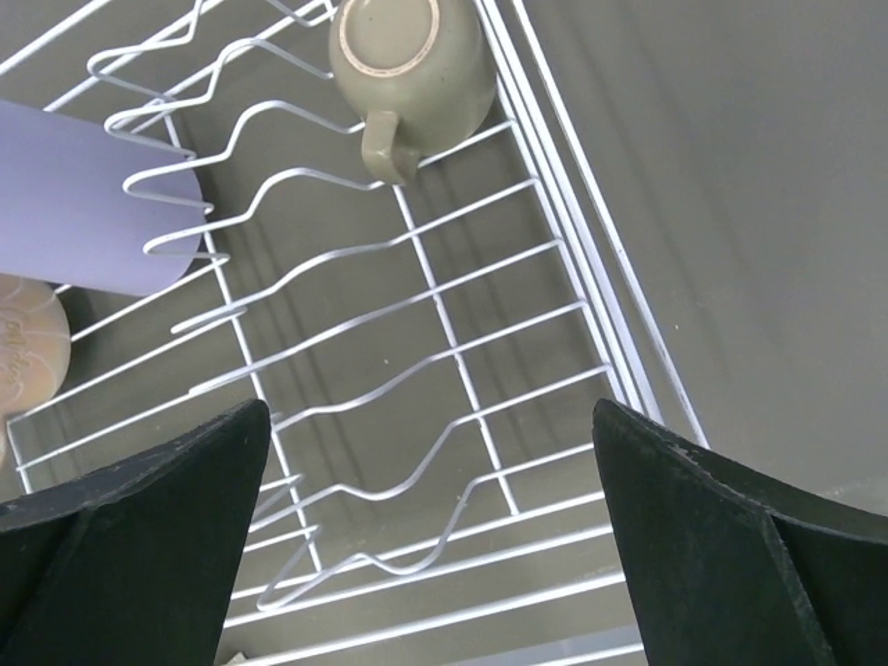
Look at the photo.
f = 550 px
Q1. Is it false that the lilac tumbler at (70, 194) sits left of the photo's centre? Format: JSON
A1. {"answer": "no"}

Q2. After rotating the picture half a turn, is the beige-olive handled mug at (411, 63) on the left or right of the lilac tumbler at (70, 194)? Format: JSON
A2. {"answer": "left"}

